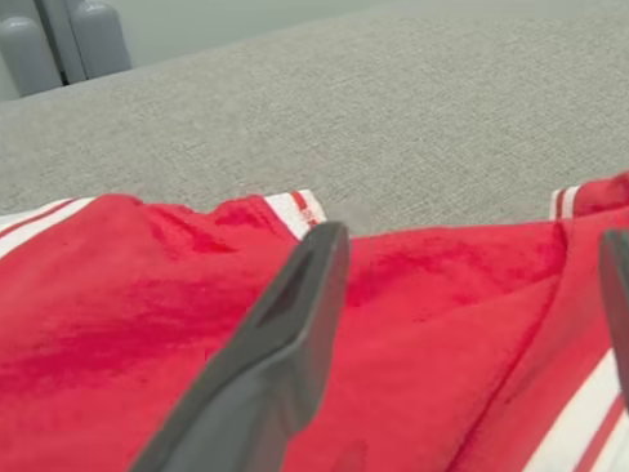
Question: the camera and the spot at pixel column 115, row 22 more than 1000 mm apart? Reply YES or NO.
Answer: NO

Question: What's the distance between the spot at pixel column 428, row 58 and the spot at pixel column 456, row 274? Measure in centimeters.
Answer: 20.8

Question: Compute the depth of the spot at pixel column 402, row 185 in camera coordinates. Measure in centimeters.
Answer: 27.8

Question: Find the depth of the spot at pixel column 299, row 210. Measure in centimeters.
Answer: 25.5

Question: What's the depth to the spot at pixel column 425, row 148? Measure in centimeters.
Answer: 29.7

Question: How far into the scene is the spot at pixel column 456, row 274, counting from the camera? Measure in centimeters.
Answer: 19.1

